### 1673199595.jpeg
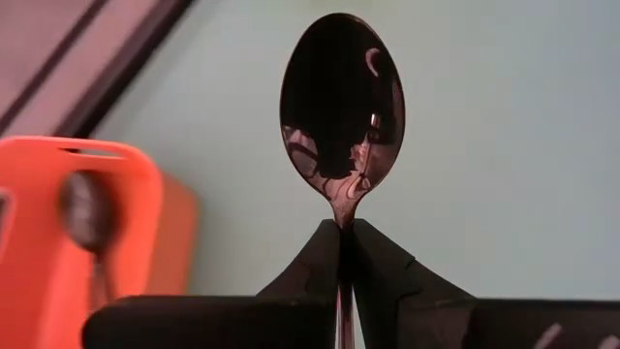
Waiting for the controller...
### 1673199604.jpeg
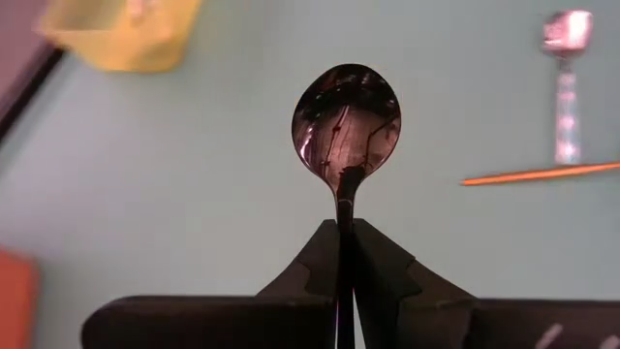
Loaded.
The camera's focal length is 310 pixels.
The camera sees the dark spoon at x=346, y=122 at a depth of 10.7 cm.
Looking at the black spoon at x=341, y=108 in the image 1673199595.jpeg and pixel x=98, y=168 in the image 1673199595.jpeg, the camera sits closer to the black spoon at x=341, y=108 in the image 1673199595.jpeg.
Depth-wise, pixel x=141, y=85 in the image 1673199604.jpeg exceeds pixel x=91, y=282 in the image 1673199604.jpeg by 8.3 cm.
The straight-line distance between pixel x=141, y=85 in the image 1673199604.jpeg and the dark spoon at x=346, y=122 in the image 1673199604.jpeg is 34.9 cm.
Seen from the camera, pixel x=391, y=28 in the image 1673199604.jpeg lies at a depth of 36.3 cm.
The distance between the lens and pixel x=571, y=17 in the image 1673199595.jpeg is 26.1 cm.
